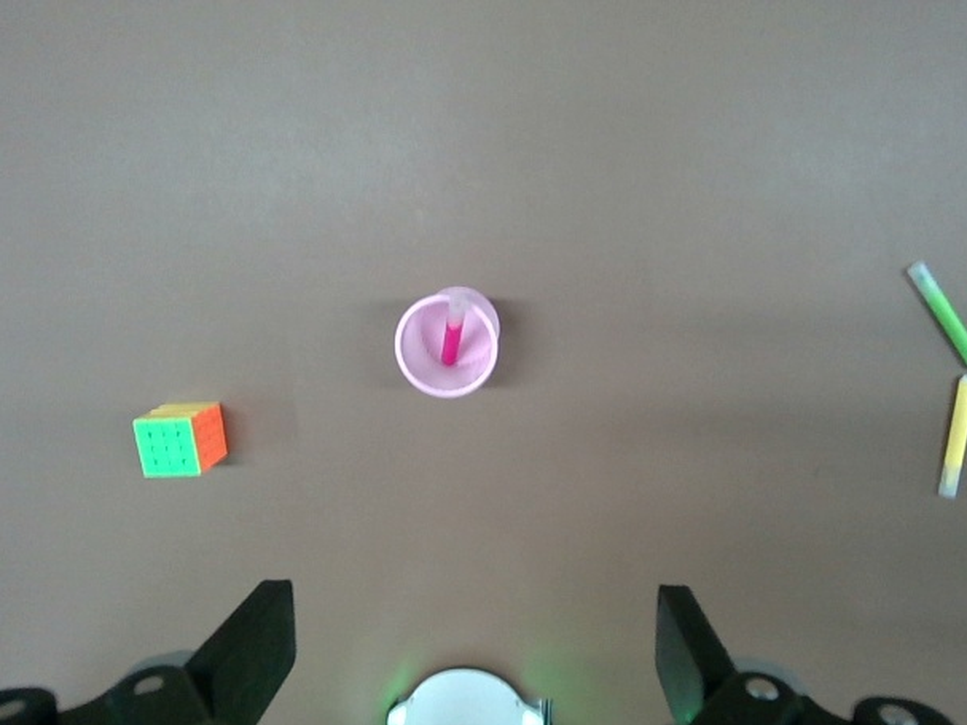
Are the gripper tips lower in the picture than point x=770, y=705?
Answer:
No.
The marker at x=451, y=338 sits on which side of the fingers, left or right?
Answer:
Left, that's it.
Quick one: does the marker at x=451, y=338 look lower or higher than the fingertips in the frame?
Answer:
The marker at x=451, y=338 is higher in the frame.
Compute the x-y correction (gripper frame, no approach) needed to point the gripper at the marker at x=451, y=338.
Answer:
You'd move 2.0in left and 2.9in up.
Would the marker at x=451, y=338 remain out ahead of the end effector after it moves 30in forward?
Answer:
no
